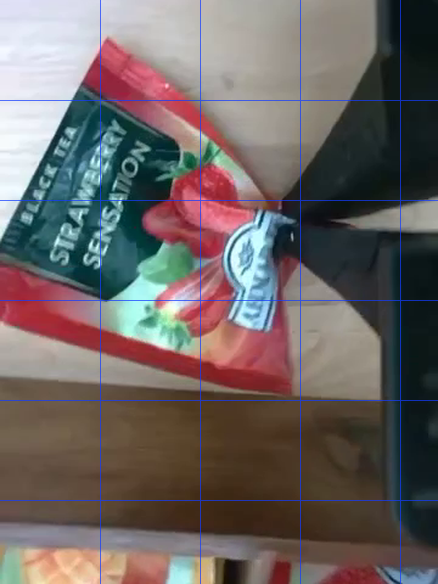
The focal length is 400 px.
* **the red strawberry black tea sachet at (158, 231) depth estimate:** 8.9 cm
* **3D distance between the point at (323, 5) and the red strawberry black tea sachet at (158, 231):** 5.8 cm
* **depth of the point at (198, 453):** 9.1 cm
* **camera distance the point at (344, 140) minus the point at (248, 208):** -2.5 cm
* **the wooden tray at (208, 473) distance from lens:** 8.5 cm
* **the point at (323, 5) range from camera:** 7.6 cm
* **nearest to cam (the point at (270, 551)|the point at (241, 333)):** the point at (270, 551)
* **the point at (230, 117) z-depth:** 8.5 cm
